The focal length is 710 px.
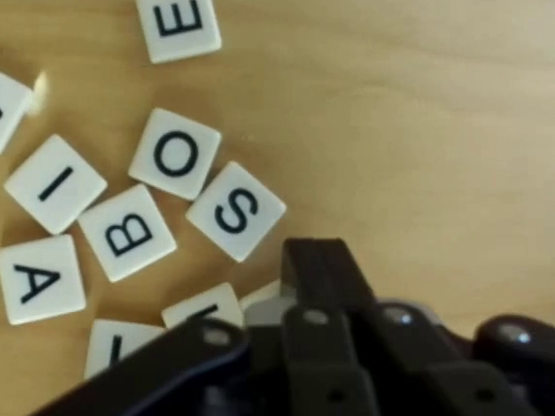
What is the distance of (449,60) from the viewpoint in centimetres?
19.4

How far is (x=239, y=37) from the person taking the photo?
0.18 metres

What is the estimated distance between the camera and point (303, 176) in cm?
18.4

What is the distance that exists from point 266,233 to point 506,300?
0.06 meters

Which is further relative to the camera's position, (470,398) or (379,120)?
(379,120)

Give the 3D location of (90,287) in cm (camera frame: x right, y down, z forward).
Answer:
(-4.6, 2.0, 17.1)

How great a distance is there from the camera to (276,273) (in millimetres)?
181

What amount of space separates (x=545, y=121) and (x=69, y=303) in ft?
0.43

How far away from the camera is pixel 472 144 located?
193 mm

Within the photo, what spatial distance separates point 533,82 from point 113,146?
0.367ft

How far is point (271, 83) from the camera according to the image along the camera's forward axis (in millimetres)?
185

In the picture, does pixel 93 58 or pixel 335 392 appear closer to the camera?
pixel 335 392

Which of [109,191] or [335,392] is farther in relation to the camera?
[109,191]

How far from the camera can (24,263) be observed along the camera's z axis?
165 mm

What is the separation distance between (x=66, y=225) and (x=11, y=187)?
1.6 centimetres

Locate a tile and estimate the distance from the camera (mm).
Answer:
(42, 278), 166 mm

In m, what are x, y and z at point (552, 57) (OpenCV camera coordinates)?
(0.072, -0.040, 0.199)

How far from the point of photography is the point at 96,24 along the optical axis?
0.18 m
